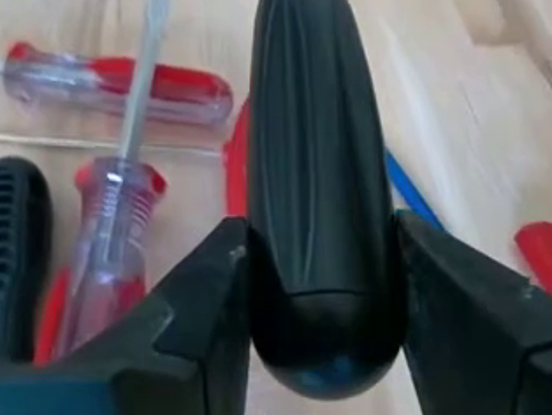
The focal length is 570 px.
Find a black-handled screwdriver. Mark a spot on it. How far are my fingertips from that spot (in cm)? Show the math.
Where the fingertips would meet: pixel (316, 243), depth ≈ 10.9 cm
Black-handled screwdriver: pixel (313, 222), depth ≈ 9.4 cm
Ahead = object depth - fingertip depth = 9.4 - 10.9 = -1.5 cm
Right of the fingertips ≈ -0.2 cm
Down from the fingertips ≈ -0.6 cm
Total distance = sqrt(ahead^2 + right^2 + down^2) = sqrt((-1.5)^2 + (-0.2)^2 + (-0.6)^2) = 1.6 cm
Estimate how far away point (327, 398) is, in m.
0.088
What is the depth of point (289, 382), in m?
0.087
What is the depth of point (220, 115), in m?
0.235
